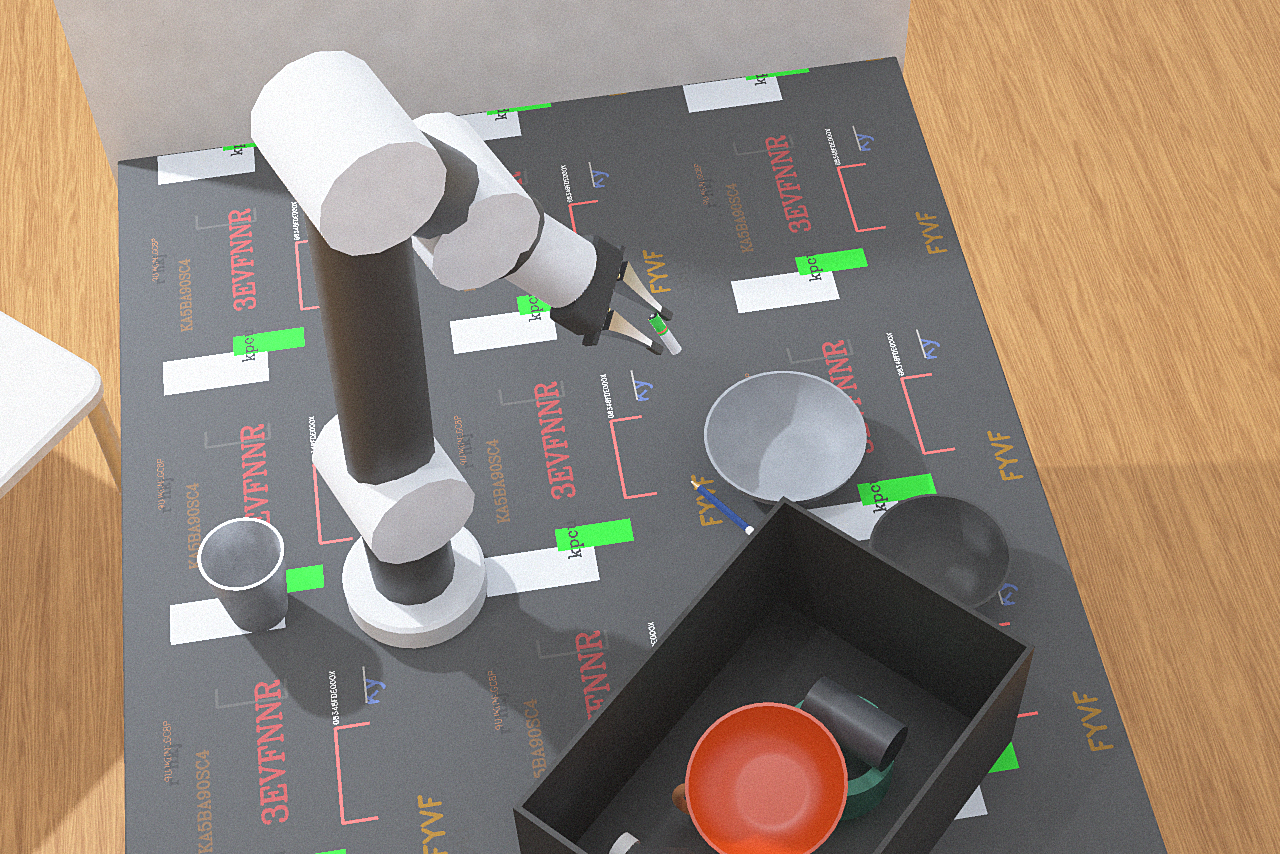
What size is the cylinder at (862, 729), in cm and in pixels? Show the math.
Actual span ≈ 9.3 cm
Opposite edges: (807, 694), (898, 752)
Span in the image = √((898 − 807)² + (752 − 694)²) = 108 px
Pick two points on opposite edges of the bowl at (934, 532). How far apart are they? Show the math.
Actual span ≈ 12.7 cm
Opposite edges: (892, 507), (1007, 576)
Span in the image = √((1007 − 892)² + (576 − 507)²) = 134 px
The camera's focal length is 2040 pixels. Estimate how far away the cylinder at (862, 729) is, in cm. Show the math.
Depth = focal length × actual span / span in the image = 2040 × 9.3 / 108 = 175.7 cm
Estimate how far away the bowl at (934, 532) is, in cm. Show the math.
Depth = focal length × actual span / span in the image = 2040 × 12.7 / 134 = 193.3 cm
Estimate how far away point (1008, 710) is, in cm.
177.4
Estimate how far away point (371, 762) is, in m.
1.87
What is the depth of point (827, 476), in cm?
203.3
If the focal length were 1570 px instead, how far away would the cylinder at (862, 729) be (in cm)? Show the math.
Depth = focal length × actual span / span in the image = 1570 × 9.3 / 108 = 135.2 cm
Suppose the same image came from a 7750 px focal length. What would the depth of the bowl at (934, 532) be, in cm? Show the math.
Depth = focal length × actual span / span in the image = 7750 × 12.7 / 134 = 734.5 cm
